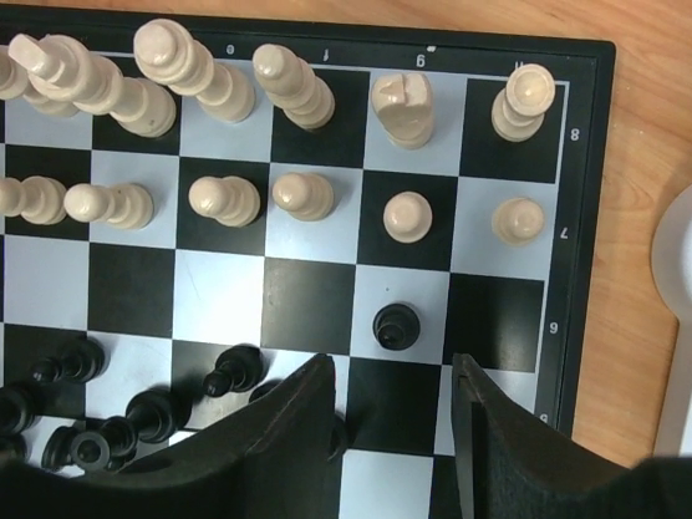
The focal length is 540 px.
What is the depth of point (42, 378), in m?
0.17
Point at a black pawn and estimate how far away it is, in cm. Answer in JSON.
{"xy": [397, 326], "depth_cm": 17.5}
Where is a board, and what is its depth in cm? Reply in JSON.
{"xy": [178, 289], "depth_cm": 18.6}
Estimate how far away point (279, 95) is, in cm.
14.8
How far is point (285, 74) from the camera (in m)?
0.14
